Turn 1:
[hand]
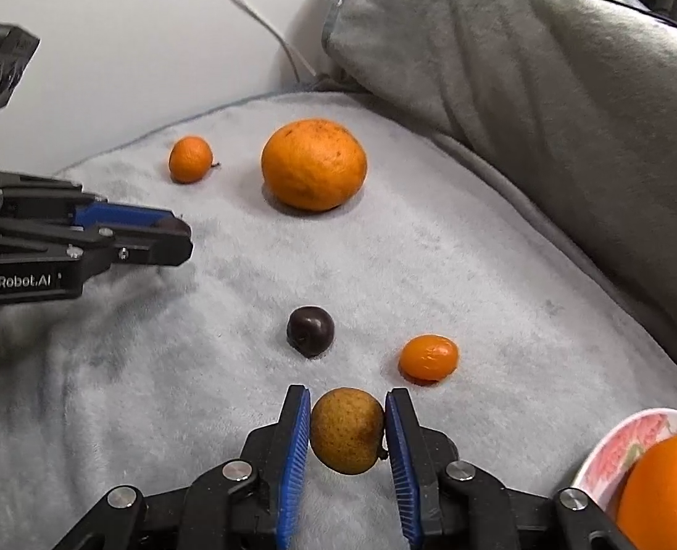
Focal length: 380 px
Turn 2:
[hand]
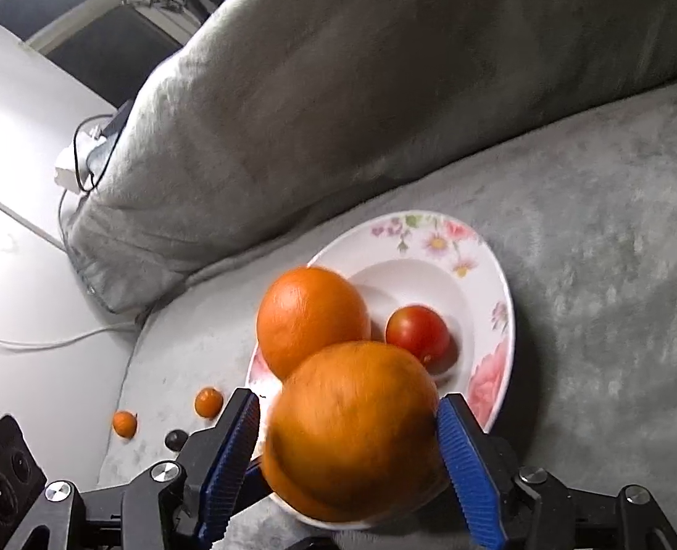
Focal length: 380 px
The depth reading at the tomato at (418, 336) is 6.9 inches.
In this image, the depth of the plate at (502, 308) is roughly 5.8 inches.
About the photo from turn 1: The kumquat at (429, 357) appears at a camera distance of 6.9 inches.
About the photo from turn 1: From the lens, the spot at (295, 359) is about 7.4 inches away.
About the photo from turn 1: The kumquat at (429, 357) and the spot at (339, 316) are 2.2 inches apart.
